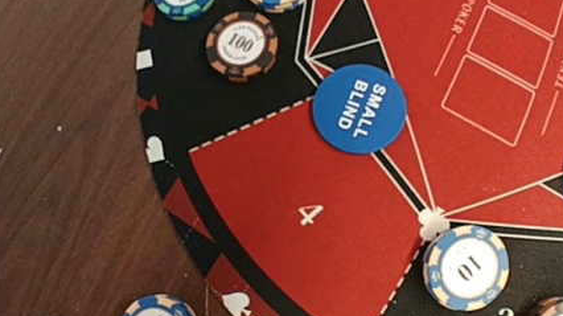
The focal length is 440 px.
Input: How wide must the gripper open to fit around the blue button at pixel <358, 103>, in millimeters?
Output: roughly 49 mm
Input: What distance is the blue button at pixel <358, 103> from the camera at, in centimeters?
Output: roughly 22.5 cm
